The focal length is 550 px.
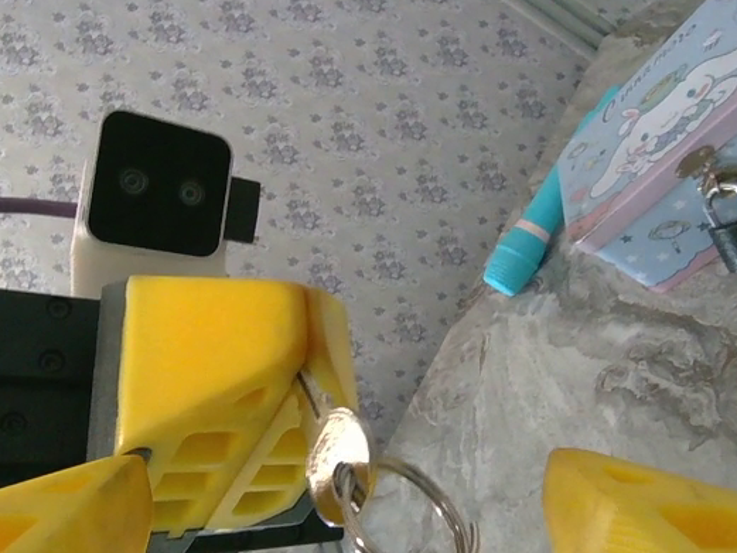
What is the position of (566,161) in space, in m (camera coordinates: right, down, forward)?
(0.157, -0.091, 0.444)

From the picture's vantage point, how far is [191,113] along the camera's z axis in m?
0.672

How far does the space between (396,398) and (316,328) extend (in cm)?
65.1

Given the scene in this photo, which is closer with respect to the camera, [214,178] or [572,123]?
[214,178]

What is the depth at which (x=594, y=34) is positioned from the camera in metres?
0.752

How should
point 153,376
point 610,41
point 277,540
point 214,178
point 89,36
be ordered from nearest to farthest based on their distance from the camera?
point 153,376
point 277,540
point 214,178
point 89,36
point 610,41

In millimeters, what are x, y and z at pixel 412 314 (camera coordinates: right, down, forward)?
(57, 50, 732)

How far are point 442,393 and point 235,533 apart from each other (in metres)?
0.489

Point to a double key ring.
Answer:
[413, 529]

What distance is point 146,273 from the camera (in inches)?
6.68

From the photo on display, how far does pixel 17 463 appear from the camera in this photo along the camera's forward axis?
12.9cm

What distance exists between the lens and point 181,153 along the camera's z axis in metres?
0.172

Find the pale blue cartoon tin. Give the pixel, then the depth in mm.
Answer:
[672, 178], 327 mm

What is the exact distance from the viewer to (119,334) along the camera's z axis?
0.104m

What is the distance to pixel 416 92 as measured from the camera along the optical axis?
2.399 feet

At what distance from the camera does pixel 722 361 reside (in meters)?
0.315

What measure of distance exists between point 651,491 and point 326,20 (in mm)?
731

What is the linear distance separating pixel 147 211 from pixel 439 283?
0.595 meters

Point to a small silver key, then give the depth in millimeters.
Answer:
(343, 461), 81 millimeters

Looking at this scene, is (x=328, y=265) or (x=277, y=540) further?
(x=328, y=265)
